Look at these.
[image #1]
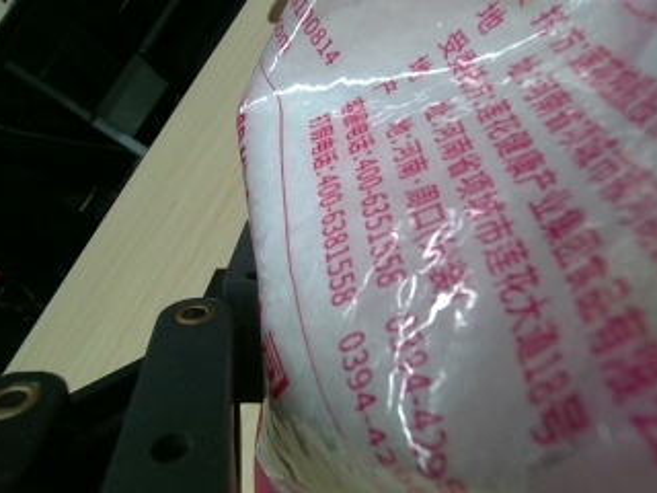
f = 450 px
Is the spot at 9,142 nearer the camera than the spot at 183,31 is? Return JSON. {"result": false}
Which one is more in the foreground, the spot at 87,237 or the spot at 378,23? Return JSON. {"result": "spot at 378,23"}
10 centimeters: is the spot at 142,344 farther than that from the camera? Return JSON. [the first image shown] {"result": true}
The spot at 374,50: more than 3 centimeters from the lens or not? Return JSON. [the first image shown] {"result": true}
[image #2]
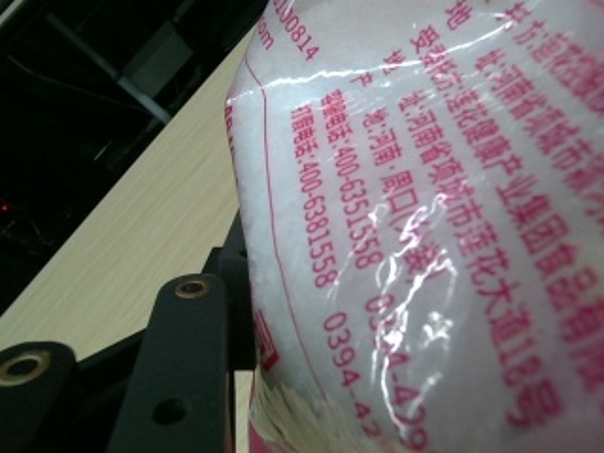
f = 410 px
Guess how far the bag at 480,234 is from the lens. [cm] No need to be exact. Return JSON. {"result_cm": 4}
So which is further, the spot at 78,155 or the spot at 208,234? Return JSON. {"result": "spot at 78,155"}
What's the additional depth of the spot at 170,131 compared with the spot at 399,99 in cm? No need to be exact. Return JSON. {"result_cm": 38}
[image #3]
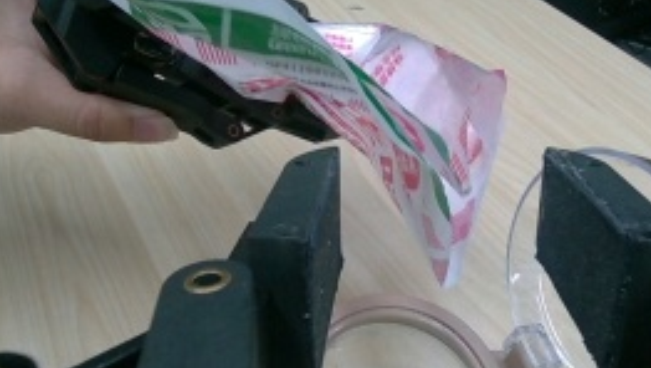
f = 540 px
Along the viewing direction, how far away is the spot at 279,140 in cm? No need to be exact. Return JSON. {"result_cm": 40}
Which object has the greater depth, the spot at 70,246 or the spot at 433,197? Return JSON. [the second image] {"result": "spot at 70,246"}
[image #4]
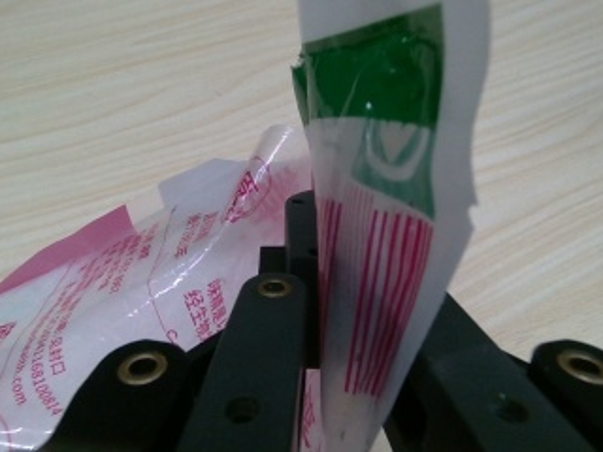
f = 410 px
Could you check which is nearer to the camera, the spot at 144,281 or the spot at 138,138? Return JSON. {"result": "spot at 144,281"}
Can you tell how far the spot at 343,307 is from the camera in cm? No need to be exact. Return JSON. {"result_cm": 7}
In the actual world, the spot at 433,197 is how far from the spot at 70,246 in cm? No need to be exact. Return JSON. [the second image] {"result_cm": 47}
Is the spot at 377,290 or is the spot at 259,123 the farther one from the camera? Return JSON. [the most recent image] {"result": "spot at 259,123"}
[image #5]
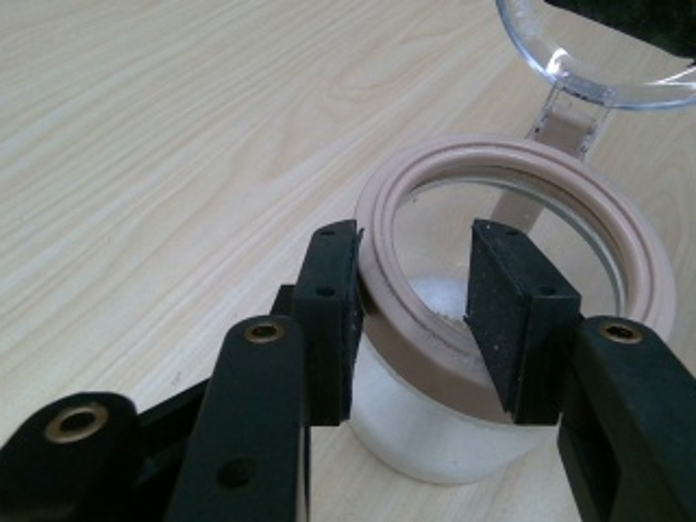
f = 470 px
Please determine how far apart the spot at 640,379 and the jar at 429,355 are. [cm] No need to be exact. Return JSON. {"result_cm": 4}
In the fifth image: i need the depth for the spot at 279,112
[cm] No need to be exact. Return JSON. {"result_cm": 28}
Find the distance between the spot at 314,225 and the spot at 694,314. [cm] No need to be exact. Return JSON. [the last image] {"result_cm": 19}
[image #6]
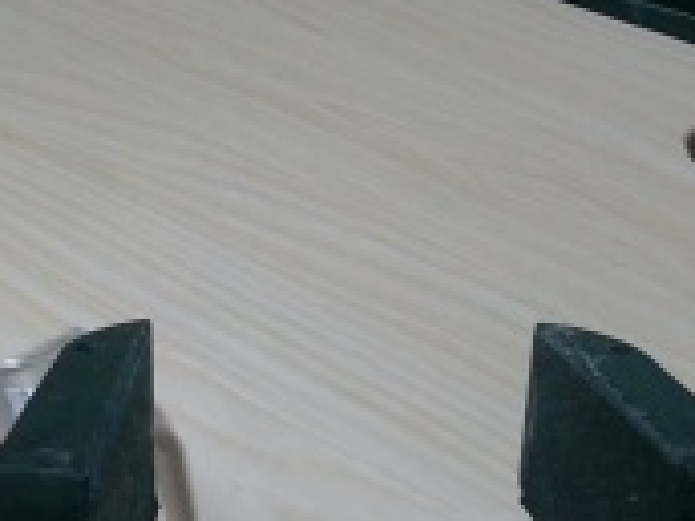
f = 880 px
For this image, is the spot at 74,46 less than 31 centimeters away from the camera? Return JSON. {"result": false}
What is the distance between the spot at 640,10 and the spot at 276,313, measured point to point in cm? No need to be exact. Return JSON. {"result_cm": 175}
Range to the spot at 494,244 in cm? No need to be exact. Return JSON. {"result_cm": 35}
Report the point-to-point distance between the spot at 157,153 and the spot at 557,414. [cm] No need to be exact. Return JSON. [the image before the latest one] {"result_cm": 23}
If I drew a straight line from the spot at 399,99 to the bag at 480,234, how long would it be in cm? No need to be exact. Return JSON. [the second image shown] {"result_cm": 2}
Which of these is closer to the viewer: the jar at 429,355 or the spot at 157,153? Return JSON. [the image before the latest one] {"result": "jar at 429,355"}
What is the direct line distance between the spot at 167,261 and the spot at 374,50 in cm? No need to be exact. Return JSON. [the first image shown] {"result_cm": 31}
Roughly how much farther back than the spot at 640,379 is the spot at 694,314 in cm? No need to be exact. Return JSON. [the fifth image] {"result_cm": 15}
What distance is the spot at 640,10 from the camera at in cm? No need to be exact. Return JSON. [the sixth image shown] {"result_cm": 187}
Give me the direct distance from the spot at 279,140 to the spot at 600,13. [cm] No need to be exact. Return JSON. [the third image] {"result_cm": 162}
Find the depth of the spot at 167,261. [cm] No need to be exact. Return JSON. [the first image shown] {"result_cm": 34}
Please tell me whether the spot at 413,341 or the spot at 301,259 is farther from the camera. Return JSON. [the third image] {"result": "spot at 413,341"}
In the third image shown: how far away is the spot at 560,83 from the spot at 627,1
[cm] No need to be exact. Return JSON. {"result_cm": 154}
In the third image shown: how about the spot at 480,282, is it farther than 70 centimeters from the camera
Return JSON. {"result": false}
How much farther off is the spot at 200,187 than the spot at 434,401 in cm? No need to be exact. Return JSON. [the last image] {"result_cm": 7}
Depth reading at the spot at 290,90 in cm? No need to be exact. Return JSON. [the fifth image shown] {"result_cm": 29}
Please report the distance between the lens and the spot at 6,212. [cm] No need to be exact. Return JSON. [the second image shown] {"result_cm": 165}
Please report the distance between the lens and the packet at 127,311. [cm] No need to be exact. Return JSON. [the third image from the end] {"result_cm": 16}
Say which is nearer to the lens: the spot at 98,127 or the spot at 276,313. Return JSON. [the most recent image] {"result": "spot at 276,313"}
